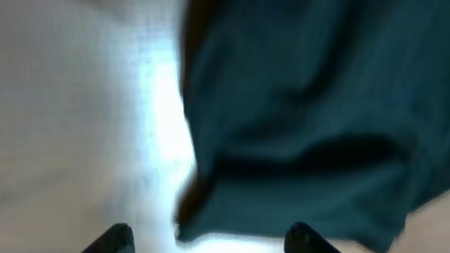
[INFO] claw tip to the black fabric at column 370, row 88 distance: 13.0 centimeters
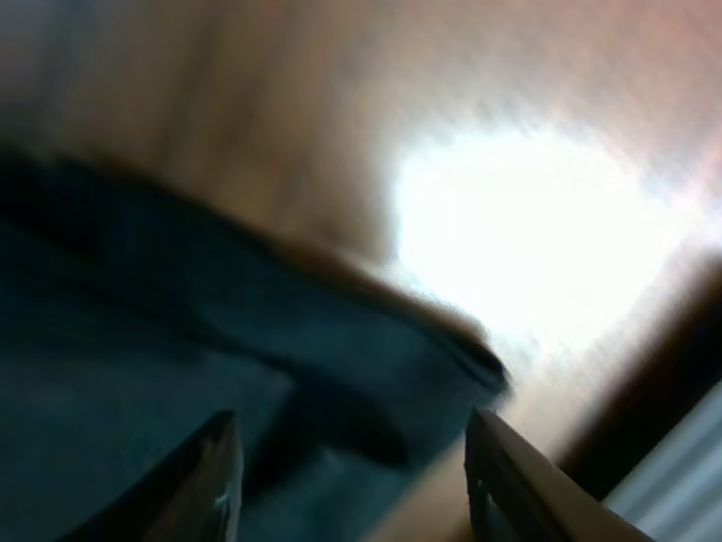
[INFO] claw tip to the black fabric at column 92, row 316 distance: 7.3 centimeters
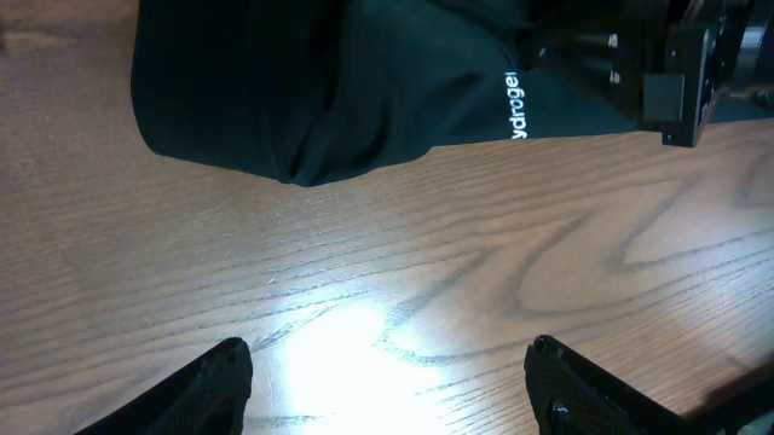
[INFO] claw tip to the black fabric at column 302, row 92 distance: 16.5 centimeters
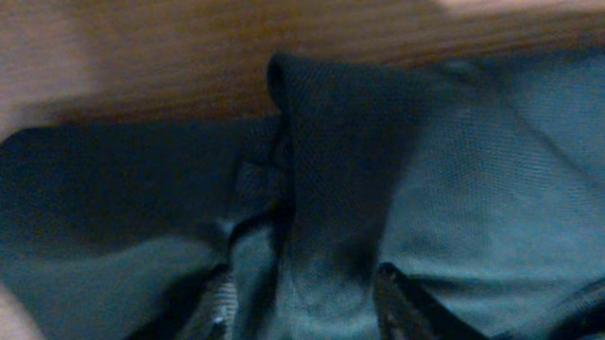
[INFO] claw tip to the black fabric at column 425, row 170 distance: 5.1 centimeters
